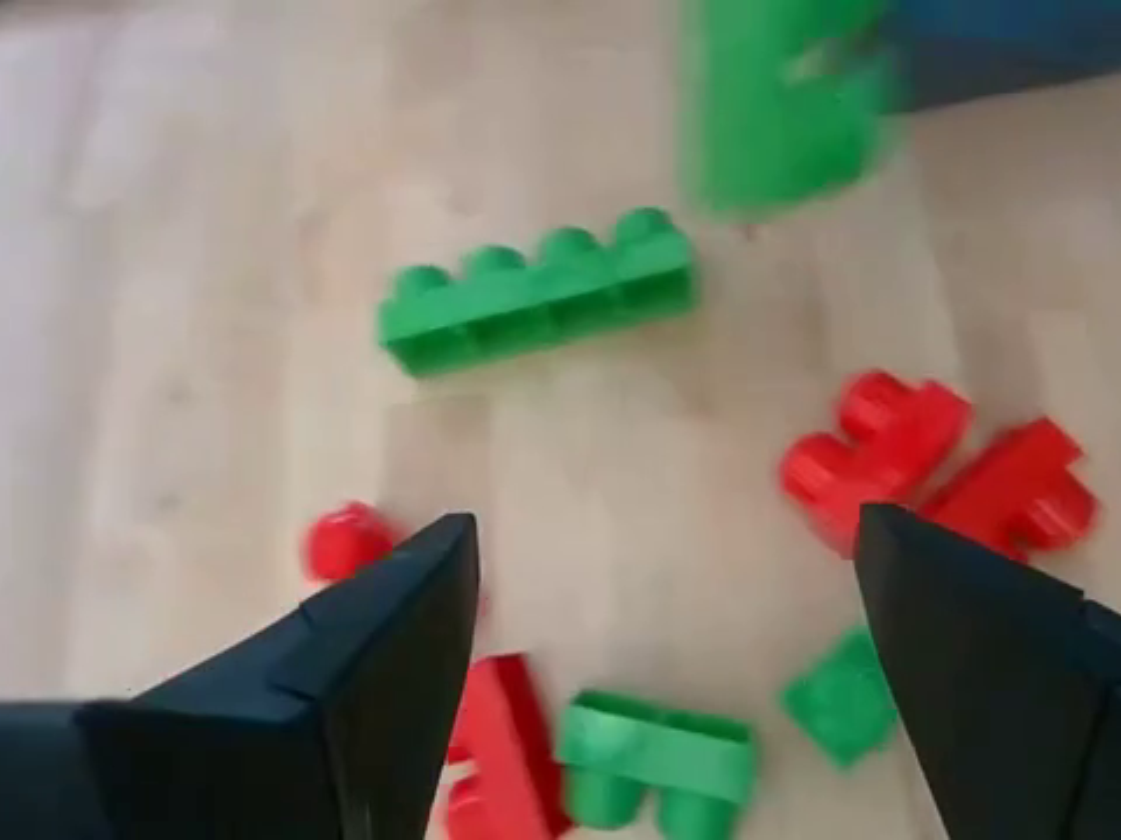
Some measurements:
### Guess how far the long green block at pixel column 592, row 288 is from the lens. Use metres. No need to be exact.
around 0.29 metres

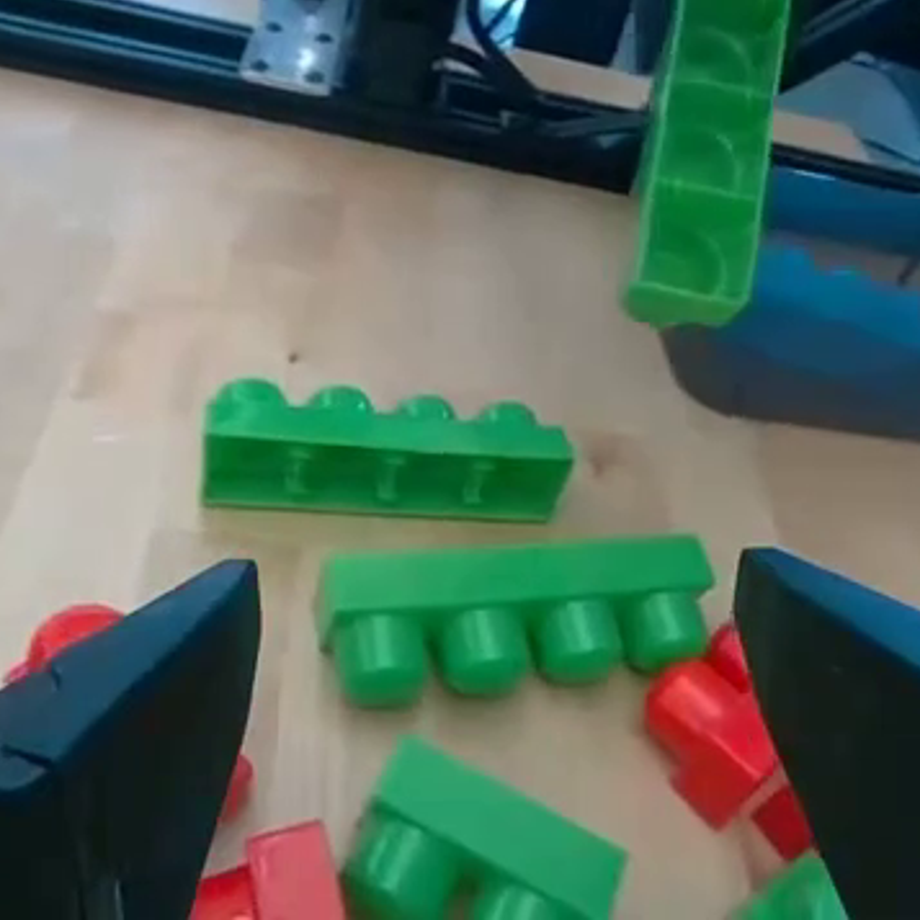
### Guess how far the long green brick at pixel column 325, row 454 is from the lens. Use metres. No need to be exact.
around 0.28 metres

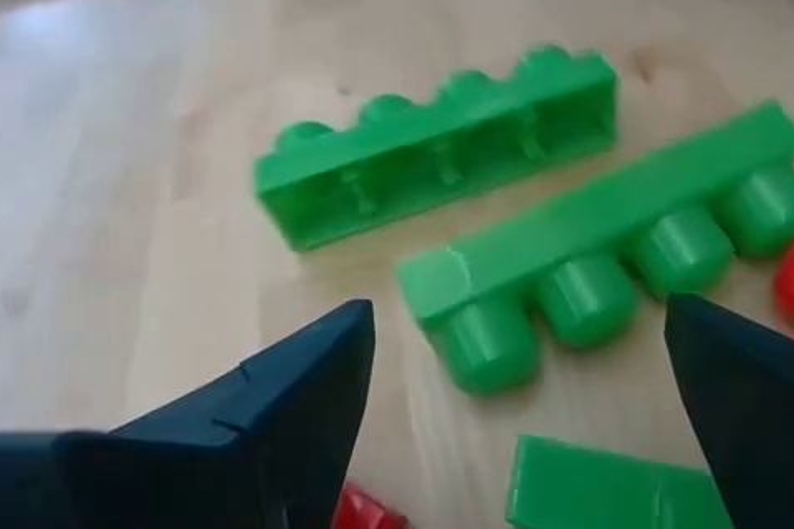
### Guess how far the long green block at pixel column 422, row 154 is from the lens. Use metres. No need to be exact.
around 0.18 metres

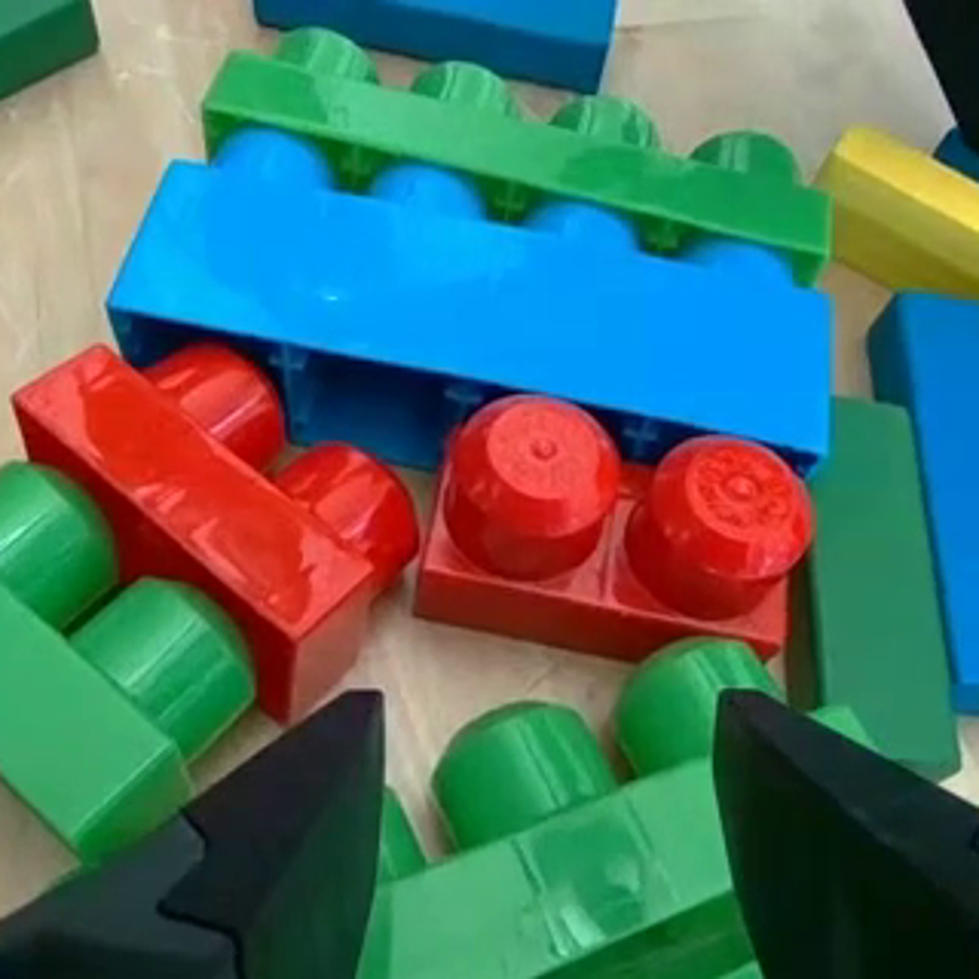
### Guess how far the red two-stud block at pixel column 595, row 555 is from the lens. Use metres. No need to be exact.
around 0.17 metres

